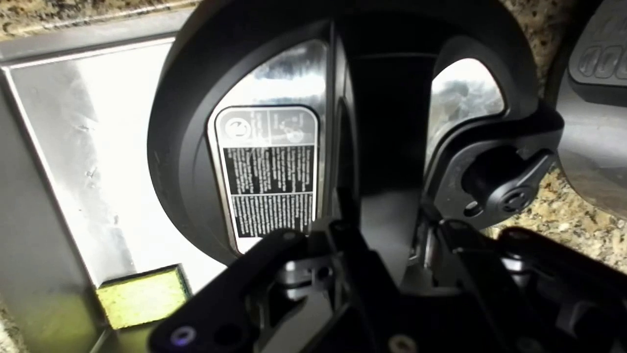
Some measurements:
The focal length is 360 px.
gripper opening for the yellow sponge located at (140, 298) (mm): 74
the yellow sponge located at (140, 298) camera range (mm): 527
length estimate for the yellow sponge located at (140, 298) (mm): 122
